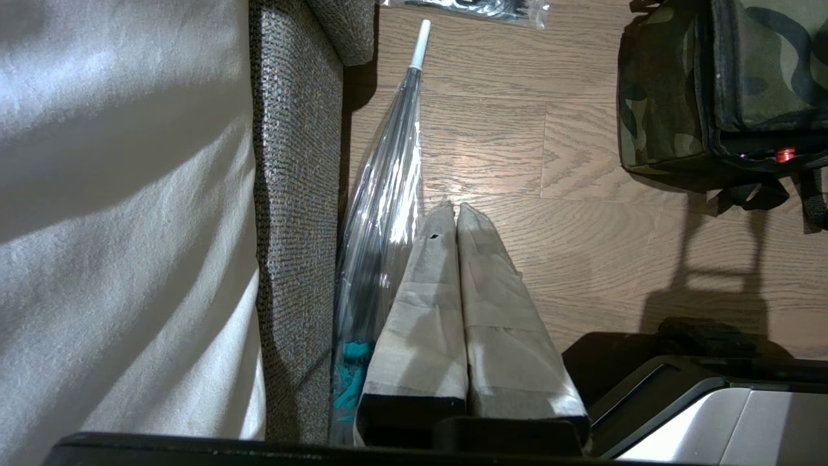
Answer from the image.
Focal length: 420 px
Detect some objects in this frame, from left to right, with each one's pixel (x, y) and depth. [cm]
- white cloth: [129, 281], 14.2 cm
- gray fabric sofa: [300, 50], 29.6 cm
- clear plastic umbrella: [383, 217], 52.9 cm
- camouflage bag: [736, 91], 38.4 cm

